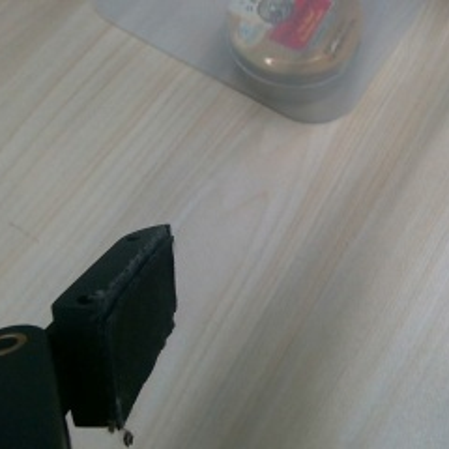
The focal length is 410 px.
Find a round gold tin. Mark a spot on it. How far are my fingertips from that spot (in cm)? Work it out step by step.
Where the fingertips would meet: at (319, 251), depth ≈ 11.4 cm
Round gold tin: at (294, 36), depth ≈ 20.2 cm
Ahead = object depth - fingertip depth = 20.2 - 11.4 = 8.8 cm
Right of the fingertips ≈ -0.5 cm
Down from the fingertips ≈ -10.2 cm
Straight-line distance = √(ahead² + right² + down²) = √(8.8² + (-0.5)² + (-10.2)²) = 13.5 cm
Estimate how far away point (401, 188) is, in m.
0.206
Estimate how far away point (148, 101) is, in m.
0.221
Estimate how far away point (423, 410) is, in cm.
17.4
